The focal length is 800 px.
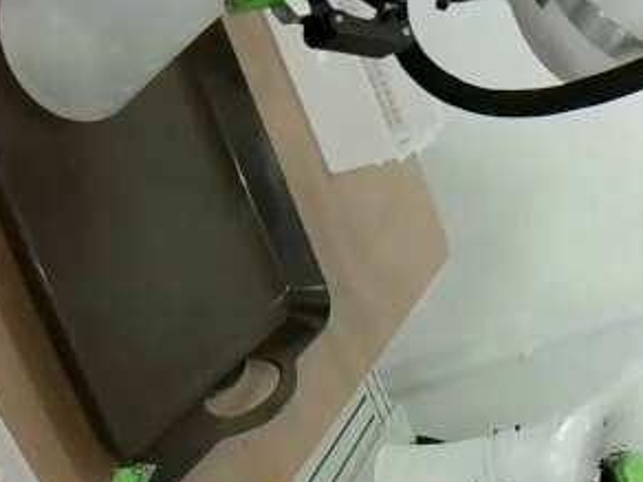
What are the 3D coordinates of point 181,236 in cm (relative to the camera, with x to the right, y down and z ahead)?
(-9.3, -0.3, 52.6)

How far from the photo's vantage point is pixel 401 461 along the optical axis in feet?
3.289

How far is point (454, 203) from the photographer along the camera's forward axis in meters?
1.754

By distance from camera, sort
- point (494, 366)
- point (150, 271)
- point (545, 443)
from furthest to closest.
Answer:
point (494, 366), point (545, 443), point (150, 271)

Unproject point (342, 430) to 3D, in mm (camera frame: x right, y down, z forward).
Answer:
(25, 235, 973)

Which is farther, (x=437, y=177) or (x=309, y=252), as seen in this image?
(x=437, y=177)

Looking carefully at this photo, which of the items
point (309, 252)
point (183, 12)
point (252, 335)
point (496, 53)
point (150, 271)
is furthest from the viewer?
point (496, 53)

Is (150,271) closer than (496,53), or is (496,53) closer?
(150,271)

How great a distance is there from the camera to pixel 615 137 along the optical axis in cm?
160.0

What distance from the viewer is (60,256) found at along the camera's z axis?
0.423 metres

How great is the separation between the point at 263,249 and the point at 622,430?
20.35 inches

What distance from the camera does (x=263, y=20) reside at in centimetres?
74.3

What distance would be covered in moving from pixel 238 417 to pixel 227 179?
19.4cm

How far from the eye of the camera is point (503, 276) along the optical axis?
178.6cm

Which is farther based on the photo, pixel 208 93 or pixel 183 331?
pixel 208 93

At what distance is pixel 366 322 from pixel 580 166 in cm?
105.0

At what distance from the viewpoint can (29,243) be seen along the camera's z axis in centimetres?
38.8

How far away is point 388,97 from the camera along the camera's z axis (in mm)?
791

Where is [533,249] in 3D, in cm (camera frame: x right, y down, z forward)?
(47.6, 2.0, 174.7)

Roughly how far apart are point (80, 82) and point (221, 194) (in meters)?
0.189

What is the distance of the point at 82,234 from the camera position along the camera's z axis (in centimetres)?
44.3

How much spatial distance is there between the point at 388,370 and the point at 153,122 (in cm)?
149.0

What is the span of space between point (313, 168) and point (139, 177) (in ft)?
0.894
